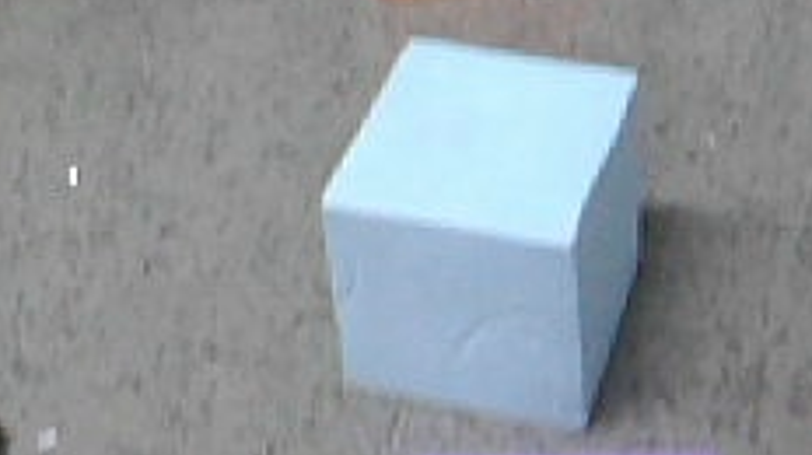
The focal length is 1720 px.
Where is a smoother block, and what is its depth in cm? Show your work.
Location: (484, 197)
Endpoints: (447, 405), (513, 54)
Apparent size = sqrt((513 - 447)**2 + (405 - 54)**2) = 357 px
Real size ~ 8.4 cm
Distance from the camera = focal length * real size / apparent size = 1720 * 8.4 / 357 = 40.5 cm
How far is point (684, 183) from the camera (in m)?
0.468
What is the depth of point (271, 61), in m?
0.516
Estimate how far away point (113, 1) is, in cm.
54.2
